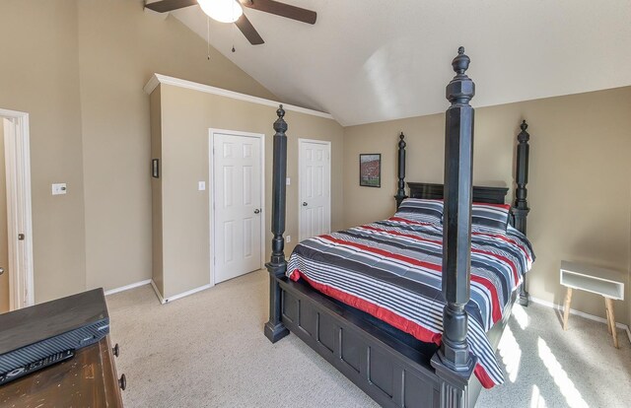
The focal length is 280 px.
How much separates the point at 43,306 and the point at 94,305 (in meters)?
0.18

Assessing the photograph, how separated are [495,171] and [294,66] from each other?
9.39ft

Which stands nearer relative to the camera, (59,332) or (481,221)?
(59,332)

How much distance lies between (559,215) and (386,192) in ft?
7.03

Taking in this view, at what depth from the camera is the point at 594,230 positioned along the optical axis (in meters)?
2.69

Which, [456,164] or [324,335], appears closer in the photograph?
[456,164]

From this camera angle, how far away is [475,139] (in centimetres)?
339

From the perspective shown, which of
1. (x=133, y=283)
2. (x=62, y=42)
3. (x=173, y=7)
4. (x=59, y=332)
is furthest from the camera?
(x=133, y=283)

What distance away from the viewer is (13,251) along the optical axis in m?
2.65

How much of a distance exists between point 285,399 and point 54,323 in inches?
54.2

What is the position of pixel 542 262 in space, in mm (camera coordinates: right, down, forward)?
(2471, 638, 3014)

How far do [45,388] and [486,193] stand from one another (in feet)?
12.4

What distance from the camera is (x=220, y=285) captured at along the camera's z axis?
3496 mm

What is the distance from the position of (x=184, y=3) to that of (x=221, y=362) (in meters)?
2.83

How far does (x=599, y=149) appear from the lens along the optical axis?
8.61 feet

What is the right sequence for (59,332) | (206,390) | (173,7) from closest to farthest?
(59,332) → (206,390) → (173,7)

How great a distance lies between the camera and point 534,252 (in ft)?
10.1

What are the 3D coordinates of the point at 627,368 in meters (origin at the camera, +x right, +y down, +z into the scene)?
(2.30, 1.21, 2.04)

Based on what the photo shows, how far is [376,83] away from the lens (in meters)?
3.52

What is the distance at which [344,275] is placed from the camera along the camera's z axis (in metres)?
1.96

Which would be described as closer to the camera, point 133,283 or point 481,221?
point 481,221

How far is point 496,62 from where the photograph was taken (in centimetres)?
268

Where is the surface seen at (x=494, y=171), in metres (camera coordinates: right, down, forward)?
(2.13, -0.38, 3.29)
